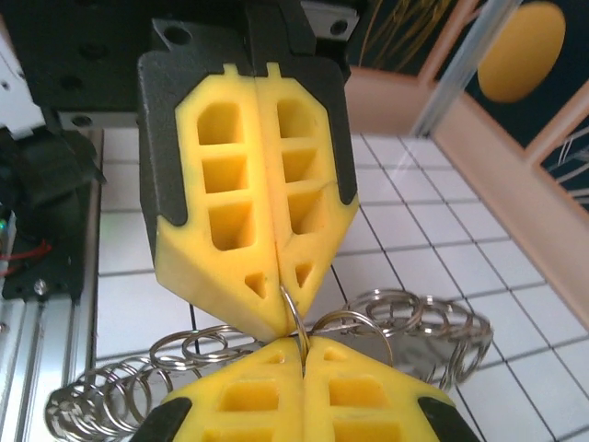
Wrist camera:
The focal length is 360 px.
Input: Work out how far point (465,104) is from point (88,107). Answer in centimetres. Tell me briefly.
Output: Looks like 88.2 cm.
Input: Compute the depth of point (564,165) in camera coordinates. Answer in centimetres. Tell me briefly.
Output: Roughly 63.8 cm.
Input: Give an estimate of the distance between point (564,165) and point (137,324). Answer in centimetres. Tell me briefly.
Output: It comes to 72.6 cm.
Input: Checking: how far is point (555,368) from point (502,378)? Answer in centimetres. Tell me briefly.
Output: About 10.3 cm apart.
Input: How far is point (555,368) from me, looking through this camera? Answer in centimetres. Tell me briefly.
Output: It's about 51.0 cm away.
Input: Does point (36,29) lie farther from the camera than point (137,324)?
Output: no
